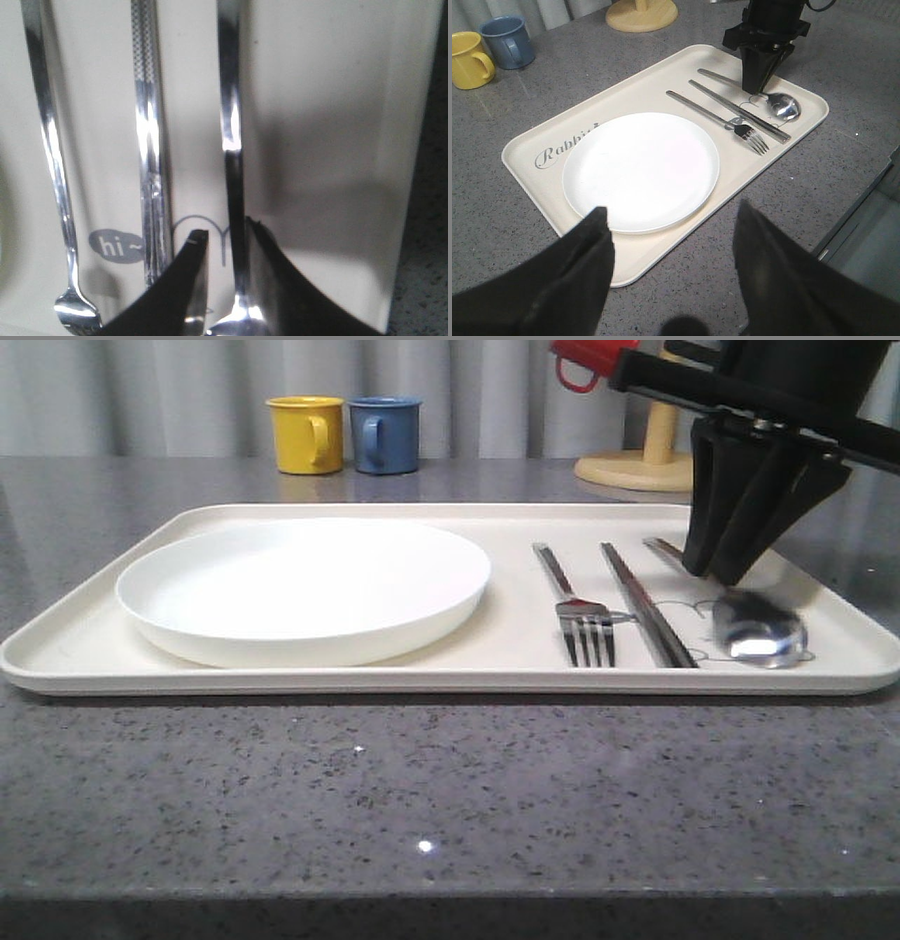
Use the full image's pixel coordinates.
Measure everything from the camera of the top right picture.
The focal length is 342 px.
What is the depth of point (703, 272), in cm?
32.7
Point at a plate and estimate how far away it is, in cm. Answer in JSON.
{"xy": [640, 171], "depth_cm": 41.3}
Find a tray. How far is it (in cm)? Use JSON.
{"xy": [535, 178], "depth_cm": 42.1}
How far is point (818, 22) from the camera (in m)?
0.645
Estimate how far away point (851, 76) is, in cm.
52.4
